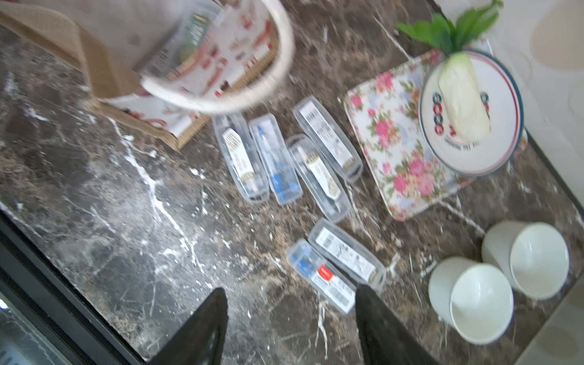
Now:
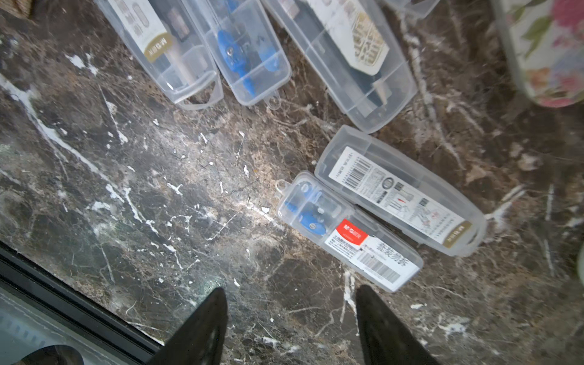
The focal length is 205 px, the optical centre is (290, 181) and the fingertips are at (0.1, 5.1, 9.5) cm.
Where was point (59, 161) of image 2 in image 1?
[154, 220]
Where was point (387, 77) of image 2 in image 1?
[340, 200]
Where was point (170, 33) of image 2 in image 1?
[253, 171]
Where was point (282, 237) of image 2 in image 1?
[284, 279]
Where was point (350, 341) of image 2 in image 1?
[321, 364]
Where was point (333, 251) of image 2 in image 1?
[315, 285]
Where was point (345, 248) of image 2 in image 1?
[321, 283]
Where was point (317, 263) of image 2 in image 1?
[303, 298]
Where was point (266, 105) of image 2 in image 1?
[287, 204]
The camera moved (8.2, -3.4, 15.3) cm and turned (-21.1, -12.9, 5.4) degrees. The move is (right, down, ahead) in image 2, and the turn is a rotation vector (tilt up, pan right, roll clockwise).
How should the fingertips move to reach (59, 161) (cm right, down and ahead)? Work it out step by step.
In image 1: (154, 220)
Lens distortion: small
With the camera's turn undone = (154, 220) rotated by (21.1, 12.9, -5.4) degrees = (214, 153)
Disparity in x = 214 − 59 = 155 px
Pixels from centre = 214 − 290 = -76 px
Depth = (focal length × move right − pixels from centre × move ahead) ÷ disparity = (205 × 8.2 − (-76) × 15.3) ÷ 155 = (1681 − (-1162.8)) ÷ 155 = 2843.8 ÷ 155 = 18.3 cm
Right of the camera ≈ -20.8 cm
Down from the camera ≈ -1.7 cm
From the fingertips = (right, down, depth) − fingertips = (-20.8, -1.7, 18.3) − (0.1, 5.1, 9.5) = (-20.9, -6.8, 8.8) cm
Between the fingers? no
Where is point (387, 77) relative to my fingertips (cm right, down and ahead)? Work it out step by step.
In image 1: (340, 200)
Lens distortion: small, but non-square pixels can throw off triangulation
Estimated depth ≈ 12.6 cm
Right of the camera ≈ 6.0 cm
Down from the camera ≈ -6.0 cm
From the fingertips = (right, down, depth) − fingertips = (6.0, -6.0, 12.6) − (0.1, 5.1, 9.5) = (5.9, -11.1, 3.1) cm
Between the fingers? no
